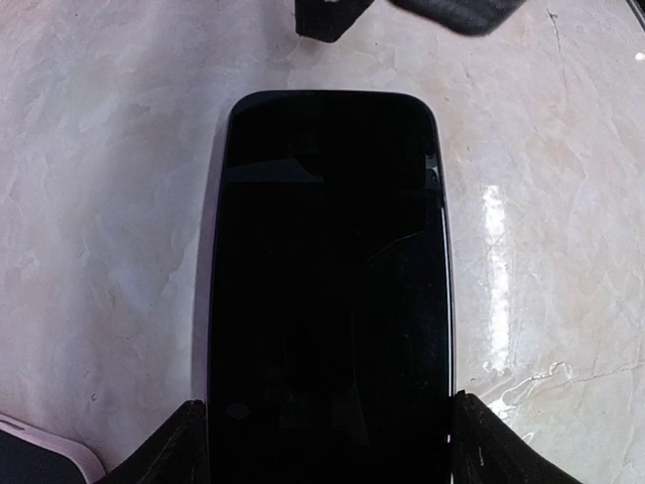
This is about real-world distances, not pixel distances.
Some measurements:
Quick check: how far is the spot at pixel (349, 84) from the spot at pixel (343, 171)? Use a full sentence.
Taking depth into account, the spot at pixel (349, 84) and the spot at pixel (343, 171) are 4.7 centimeters apart.
Can you tell how far the spot at pixel (343, 171) is from the camera? Use a full sentence.
From the viewpoint of this photo, the spot at pixel (343, 171) is 11.3 centimeters away.
What's the range from the camera to the spot at pixel (159, 142)? Use a full sentence.
Seen from the camera, the spot at pixel (159, 142) lies at a depth of 13.3 centimeters.
Compare the depth of the spot at pixel (161, 334) and the spot at pixel (257, 37); which is closer to the camera? Use a full sentence.
Out of the spot at pixel (161, 334) and the spot at pixel (257, 37), closest to the camera is the spot at pixel (161, 334).
Kindly provide the distance between the spot at pixel (161, 334) and the spot at pixel (75, 430). Use a full sentence.
The distance from the spot at pixel (161, 334) to the spot at pixel (75, 430) is 6.4 centimeters.
Need depth of the spot at pixel (75, 430) from the camera. Use a full sentence.
From where the picture was taken, the spot at pixel (75, 430) is about 10.8 centimeters away.
Please compute the straight-line distance between the spot at pixel (90, 366) and the spot at pixel (257, 37). Use a full sentence.
The distance of the spot at pixel (90, 366) from the spot at pixel (257, 37) is about 15.8 centimeters.
Less than 25 centimeters between the lens and the spot at pixel (349, 84)? Reply YES or NO.
YES
